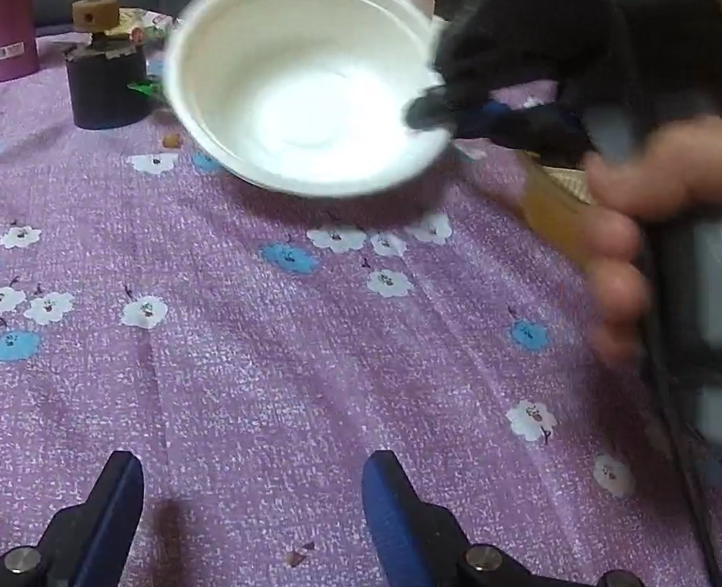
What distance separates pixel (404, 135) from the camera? 254 millimetres
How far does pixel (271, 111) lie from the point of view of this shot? 258 millimetres
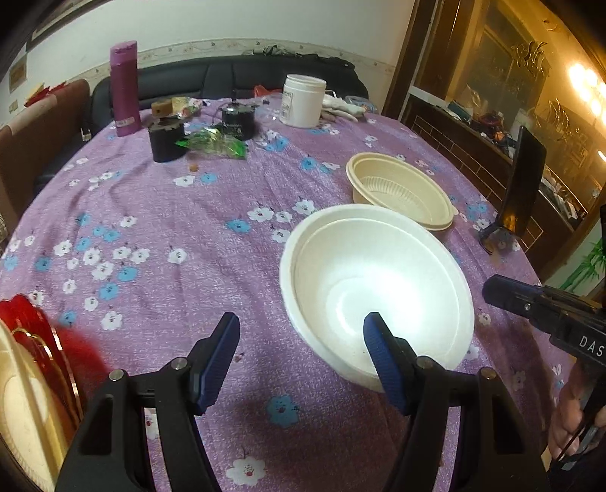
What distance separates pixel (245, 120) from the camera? 331 millimetres
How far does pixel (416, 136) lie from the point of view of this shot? 516 millimetres
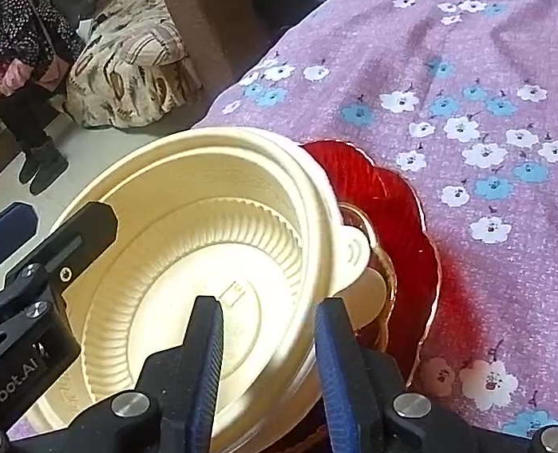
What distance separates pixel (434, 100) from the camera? 325 millimetres
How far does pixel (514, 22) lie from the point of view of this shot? 339 millimetres
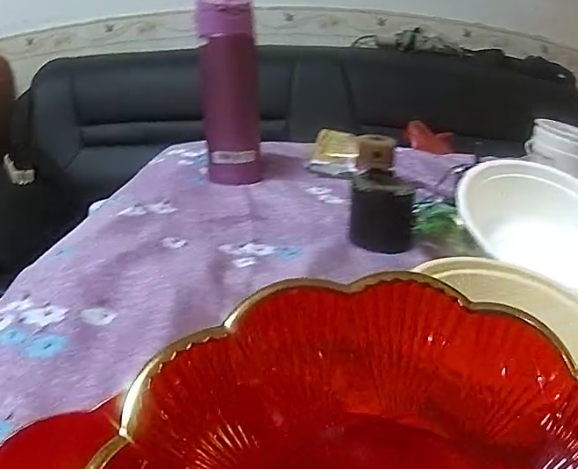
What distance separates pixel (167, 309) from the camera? 324 millimetres
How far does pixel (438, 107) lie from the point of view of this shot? 1540 millimetres
